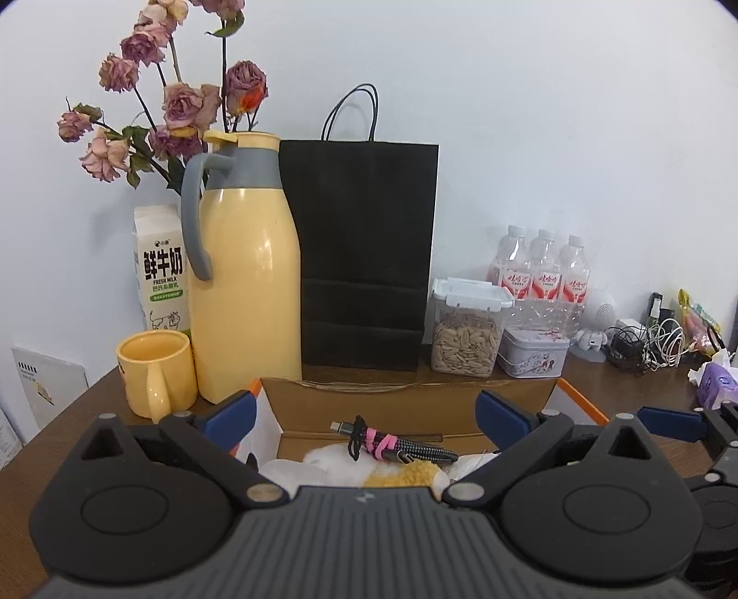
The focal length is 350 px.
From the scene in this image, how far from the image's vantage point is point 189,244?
290 mm

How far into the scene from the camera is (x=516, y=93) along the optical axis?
1.597ft

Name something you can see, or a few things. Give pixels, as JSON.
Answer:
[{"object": "coiled braided cable", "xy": [395, 445]}]

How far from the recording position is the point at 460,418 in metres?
0.344

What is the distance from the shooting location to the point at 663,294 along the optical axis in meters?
0.584

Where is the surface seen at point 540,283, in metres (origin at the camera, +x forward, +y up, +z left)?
(0.536, 0.043, -0.298)

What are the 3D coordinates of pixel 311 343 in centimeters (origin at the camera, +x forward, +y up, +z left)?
(50.6, -5.2, 8.1)

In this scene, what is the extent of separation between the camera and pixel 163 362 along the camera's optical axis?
31.8 centimetres

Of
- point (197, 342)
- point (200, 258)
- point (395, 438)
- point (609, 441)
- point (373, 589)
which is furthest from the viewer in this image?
point (197, 342)

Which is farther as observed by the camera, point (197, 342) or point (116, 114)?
point (116, 114)

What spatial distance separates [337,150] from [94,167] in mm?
336

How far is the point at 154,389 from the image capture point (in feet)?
0.945

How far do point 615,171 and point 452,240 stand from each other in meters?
0.386

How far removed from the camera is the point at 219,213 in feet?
1.053

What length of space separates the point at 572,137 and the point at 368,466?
64.1 centimetres

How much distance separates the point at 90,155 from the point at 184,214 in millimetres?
217

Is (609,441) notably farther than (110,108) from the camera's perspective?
No

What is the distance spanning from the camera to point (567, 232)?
0.557m
